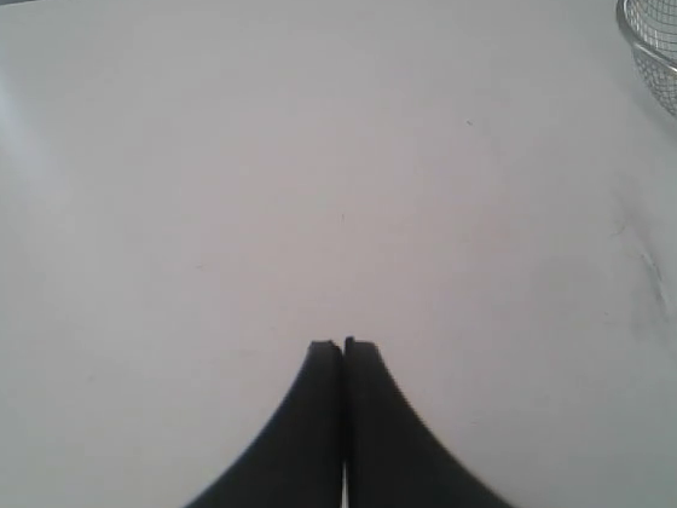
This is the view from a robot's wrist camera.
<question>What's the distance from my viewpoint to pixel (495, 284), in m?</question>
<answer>0.299 meters, roughly.</answer>
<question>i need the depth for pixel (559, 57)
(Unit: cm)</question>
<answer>Roughly 45.6 centimeters from the viewpoint.</answer>
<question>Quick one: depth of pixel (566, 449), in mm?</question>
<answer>Pixel (566, 449) sits about 235 millimeters away.</answer>
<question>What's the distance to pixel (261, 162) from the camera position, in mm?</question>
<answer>Around 395 millimeters.</answer>
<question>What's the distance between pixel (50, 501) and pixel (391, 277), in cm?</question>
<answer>approx 17.8 centimeters</answer>
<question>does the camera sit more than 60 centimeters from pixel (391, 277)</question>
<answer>No.</answer>
